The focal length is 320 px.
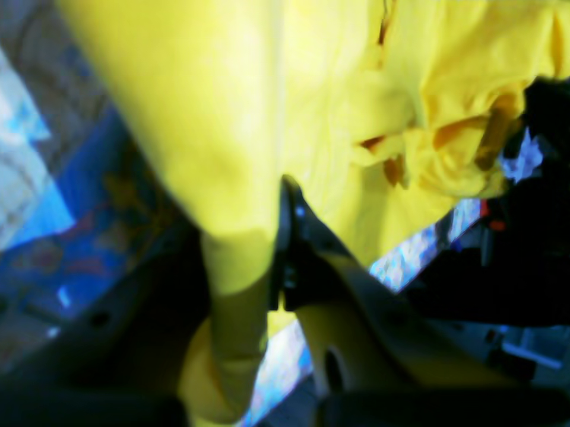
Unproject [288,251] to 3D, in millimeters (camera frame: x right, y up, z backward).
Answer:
(1, -12, -100)

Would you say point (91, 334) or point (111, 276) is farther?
point (111, 276)

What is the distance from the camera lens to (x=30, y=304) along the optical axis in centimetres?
10.4

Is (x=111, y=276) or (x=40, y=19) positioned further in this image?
(x=111, y=276)

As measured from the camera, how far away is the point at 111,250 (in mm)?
122

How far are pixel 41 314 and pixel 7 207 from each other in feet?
0.13

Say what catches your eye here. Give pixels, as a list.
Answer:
- T-shirt (238, 118)

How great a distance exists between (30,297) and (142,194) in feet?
0.17

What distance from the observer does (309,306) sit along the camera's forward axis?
0.09 metres

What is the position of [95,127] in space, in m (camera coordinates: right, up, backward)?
(-0.068, 0.031, -0.110)

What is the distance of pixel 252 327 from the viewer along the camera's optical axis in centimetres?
9.8

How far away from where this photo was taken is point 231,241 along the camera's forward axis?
3.40 inches

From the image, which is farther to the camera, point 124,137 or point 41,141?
point 124,137

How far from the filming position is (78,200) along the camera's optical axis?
11.0cm

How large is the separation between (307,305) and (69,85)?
106 millimetres

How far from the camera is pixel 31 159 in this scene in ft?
0.32

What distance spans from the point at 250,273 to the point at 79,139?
7.7 centimetres

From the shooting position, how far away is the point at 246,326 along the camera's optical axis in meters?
0.10
